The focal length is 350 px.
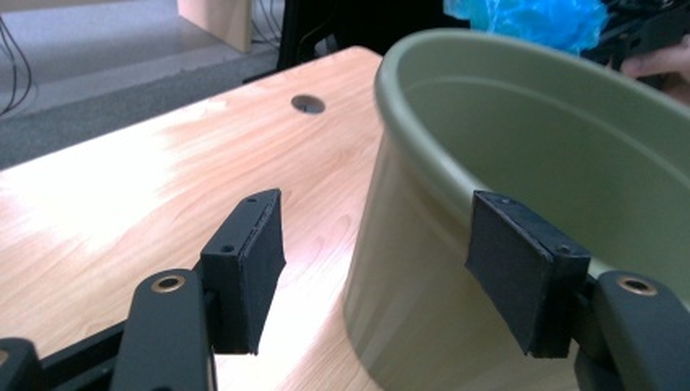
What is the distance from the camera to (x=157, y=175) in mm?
342

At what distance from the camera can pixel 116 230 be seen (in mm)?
290

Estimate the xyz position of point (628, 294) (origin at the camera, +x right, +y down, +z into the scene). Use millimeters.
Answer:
(50, 17, 61)

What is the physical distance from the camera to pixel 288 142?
42.4cm

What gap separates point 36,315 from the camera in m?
0.234

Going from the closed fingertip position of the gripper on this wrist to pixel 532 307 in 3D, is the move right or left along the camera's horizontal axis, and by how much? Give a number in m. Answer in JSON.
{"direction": "right", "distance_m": 0.030}

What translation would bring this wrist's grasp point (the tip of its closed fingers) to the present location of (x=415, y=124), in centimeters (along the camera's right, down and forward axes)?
(1.8, -3.5, 2.5)

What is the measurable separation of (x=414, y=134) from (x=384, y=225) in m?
0.064

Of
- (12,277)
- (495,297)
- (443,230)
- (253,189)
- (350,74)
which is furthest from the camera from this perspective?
(350,74)

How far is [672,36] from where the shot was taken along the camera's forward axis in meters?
0.306

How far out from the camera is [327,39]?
1.756m

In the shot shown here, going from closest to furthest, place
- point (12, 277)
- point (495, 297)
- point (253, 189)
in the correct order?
point (495, 297) < point (12, 277) < point (253, 189)

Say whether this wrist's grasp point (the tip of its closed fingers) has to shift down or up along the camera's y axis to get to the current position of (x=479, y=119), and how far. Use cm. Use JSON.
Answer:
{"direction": "up", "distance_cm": 6.4}

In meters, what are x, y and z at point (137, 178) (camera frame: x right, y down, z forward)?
(-0.198, -0.017, 0.334)

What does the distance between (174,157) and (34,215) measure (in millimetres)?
124

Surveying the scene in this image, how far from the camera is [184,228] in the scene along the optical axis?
1.007 feet

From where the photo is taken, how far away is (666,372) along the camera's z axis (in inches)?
1.83

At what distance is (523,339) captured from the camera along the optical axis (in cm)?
7.7

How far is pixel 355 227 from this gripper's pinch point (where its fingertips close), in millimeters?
241

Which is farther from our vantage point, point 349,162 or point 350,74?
point 350,74

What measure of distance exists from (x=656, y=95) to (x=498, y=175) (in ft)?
0.349

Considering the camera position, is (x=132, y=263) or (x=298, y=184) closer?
(x=132, y=263)

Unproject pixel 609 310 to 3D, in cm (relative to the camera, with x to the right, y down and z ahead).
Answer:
(4.4, 1.9, 5.9)

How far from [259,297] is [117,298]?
23.1cm

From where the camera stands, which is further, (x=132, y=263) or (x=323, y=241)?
(x=323, y=241)

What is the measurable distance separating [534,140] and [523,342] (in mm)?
224
